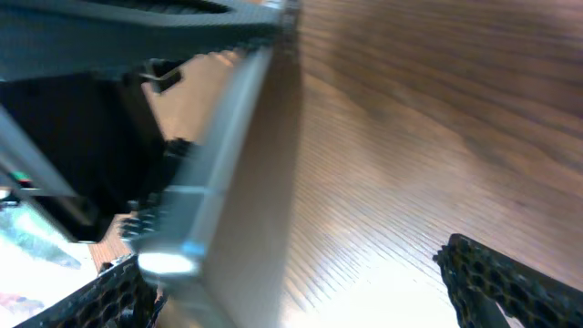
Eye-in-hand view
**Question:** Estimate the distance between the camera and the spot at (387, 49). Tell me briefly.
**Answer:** Roughly 0.26 m from the viewpoint.

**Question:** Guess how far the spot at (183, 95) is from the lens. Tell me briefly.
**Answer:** Maybe 0.48 m.

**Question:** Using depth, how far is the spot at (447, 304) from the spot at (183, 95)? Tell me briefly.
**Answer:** Roughly 0.45 m.

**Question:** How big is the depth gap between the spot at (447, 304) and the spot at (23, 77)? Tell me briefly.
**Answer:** 0.12 m farther.

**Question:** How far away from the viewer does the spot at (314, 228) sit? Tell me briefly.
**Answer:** Somewhere near 0.27 m.

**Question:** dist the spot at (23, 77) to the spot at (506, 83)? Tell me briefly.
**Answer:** I get 0.25 m.

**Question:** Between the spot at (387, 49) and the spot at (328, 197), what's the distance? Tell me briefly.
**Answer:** approx 0.14 m

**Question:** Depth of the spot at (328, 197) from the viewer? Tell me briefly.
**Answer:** The spot at (328, 197) sits about 0.27 m away.

